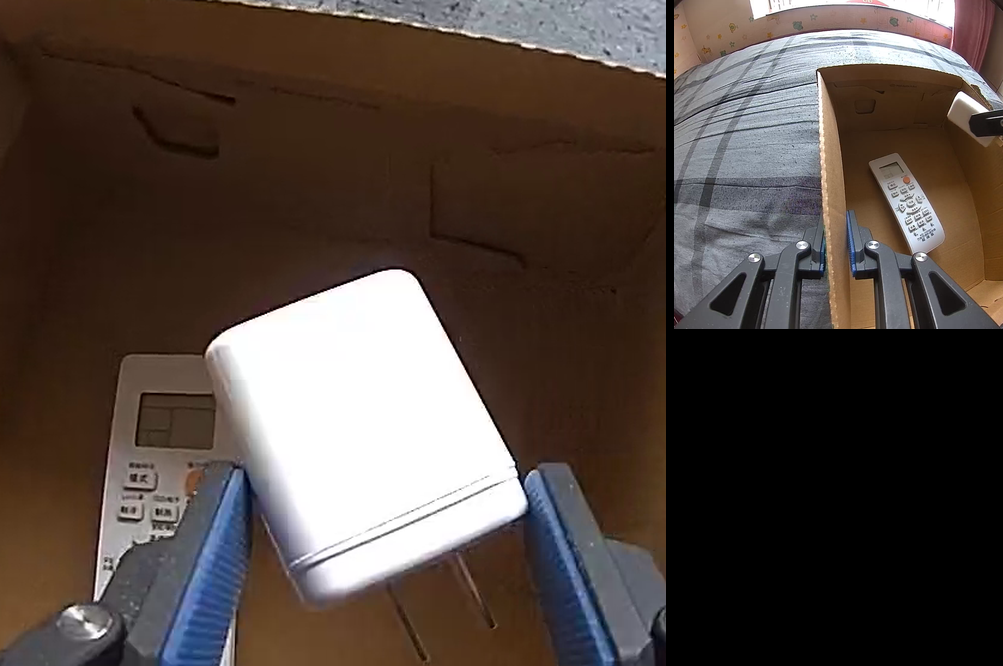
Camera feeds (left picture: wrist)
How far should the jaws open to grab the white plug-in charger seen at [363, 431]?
~4.0 cm

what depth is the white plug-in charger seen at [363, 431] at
~11.7 cm

